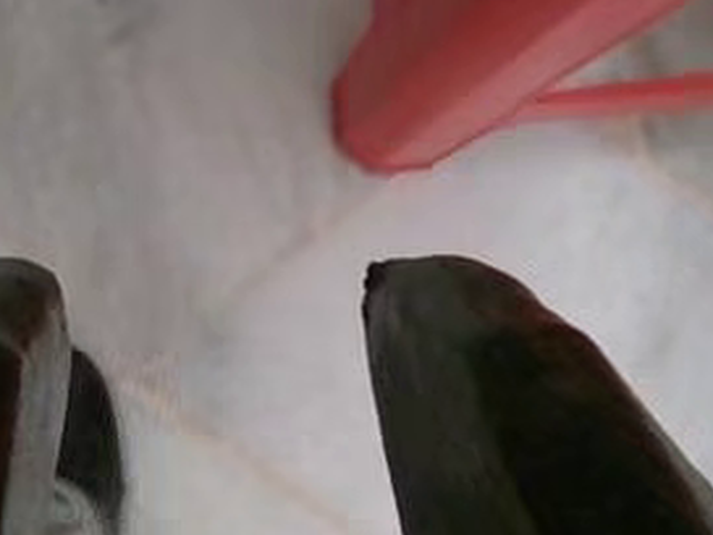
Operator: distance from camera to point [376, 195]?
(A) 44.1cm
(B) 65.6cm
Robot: (B) 65.6cm
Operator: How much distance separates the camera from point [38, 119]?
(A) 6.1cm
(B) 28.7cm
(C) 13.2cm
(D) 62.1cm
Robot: (D) 62.1cm
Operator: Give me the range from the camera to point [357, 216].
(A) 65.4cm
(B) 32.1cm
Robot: (A) 65.4cm
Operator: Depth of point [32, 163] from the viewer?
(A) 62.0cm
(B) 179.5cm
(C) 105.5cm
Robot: (A) 62.0cm
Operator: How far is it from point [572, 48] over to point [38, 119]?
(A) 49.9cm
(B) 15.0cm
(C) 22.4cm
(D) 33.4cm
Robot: (D) 33.4cm
